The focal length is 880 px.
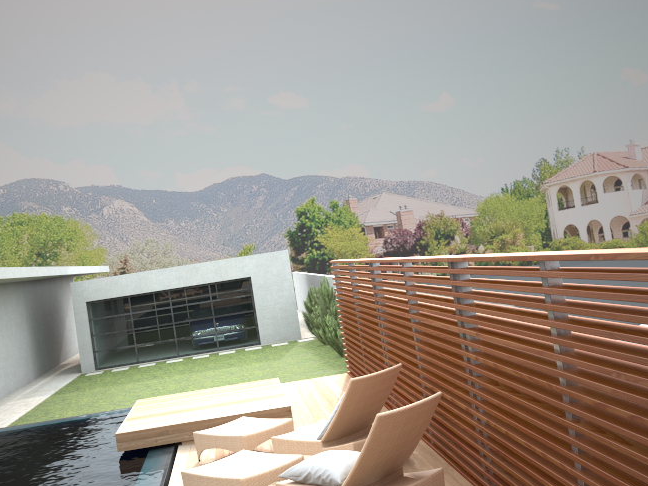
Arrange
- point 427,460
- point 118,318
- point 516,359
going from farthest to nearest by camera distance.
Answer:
point 118,318, point 427,460, point 516,359

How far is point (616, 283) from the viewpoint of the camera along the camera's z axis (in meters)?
36.6

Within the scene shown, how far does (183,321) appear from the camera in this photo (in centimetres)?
2725

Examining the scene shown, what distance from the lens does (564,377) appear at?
15.2 ft

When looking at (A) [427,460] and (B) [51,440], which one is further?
(B) [51,440]

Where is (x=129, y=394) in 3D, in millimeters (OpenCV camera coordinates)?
(-4410, 3426, 19984)

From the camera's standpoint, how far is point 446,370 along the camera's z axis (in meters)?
7.49

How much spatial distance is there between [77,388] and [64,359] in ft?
31.7

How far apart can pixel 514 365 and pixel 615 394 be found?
5.17 feet

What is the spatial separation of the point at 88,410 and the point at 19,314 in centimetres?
892

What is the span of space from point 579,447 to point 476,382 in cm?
176

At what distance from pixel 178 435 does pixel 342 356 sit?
37.7 feet

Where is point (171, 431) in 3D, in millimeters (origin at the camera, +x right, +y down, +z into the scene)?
(-1724, 2119, 10009)

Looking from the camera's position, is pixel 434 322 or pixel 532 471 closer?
pixel 532 471

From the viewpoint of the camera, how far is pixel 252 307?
27526 millimetres

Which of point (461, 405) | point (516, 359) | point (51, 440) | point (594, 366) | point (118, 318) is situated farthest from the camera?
point (118, 318)

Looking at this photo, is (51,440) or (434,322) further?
(51,440)

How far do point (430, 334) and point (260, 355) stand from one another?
1686 cm

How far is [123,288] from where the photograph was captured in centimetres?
2695

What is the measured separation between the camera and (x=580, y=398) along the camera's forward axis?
4463 millimetres

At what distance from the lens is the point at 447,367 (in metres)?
7.14

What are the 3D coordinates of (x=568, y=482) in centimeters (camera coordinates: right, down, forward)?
(127, 125, 484)

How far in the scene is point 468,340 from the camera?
6466mm
